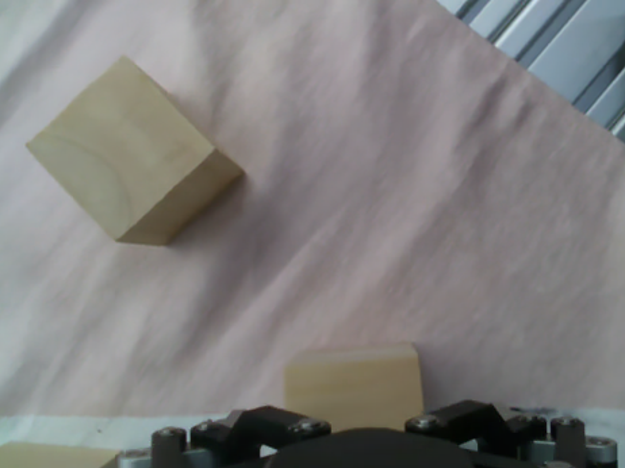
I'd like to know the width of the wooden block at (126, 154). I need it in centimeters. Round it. 8
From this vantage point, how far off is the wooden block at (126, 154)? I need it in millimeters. 269
